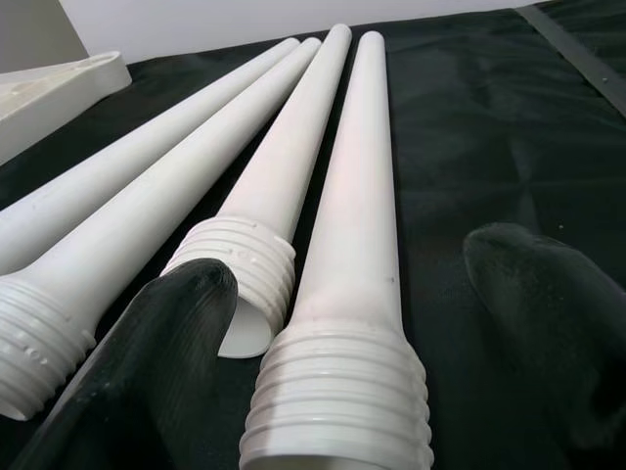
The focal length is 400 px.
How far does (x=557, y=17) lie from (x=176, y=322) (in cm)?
54.9

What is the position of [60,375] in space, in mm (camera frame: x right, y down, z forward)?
(-86, 50, 134)

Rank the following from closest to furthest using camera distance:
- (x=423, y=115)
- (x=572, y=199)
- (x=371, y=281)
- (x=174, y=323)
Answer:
(x=174, y=323) → (x=371, y=281) → (x=572, y=199) → (x=423, y=115)

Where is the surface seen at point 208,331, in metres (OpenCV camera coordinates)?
(-0.021, 0.021, 0.080)

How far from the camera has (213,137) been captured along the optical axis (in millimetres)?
240

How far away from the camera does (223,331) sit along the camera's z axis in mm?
90

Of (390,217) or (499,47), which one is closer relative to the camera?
(390,217)

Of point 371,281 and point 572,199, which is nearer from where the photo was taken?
point 371,281

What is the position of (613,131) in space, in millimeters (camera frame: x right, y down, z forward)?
(180, -59, 236)

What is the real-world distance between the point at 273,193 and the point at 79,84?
1.251 feet

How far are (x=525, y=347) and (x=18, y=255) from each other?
0.645ft

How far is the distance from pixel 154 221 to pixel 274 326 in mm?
91

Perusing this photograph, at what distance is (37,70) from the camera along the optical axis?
0.473m

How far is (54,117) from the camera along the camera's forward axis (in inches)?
15.62

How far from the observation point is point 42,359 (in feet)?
0.423

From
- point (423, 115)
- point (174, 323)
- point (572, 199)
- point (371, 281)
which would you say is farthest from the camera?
point (423, 115)

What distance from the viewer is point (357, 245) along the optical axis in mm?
143

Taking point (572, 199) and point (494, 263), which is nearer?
point (494, 263)

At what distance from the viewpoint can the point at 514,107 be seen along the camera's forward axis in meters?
0.279

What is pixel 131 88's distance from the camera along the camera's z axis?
48.4 cm

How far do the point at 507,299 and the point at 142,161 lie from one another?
0.730ft

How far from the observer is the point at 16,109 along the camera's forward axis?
14.69 inches

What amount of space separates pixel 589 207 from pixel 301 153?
0.466 ft
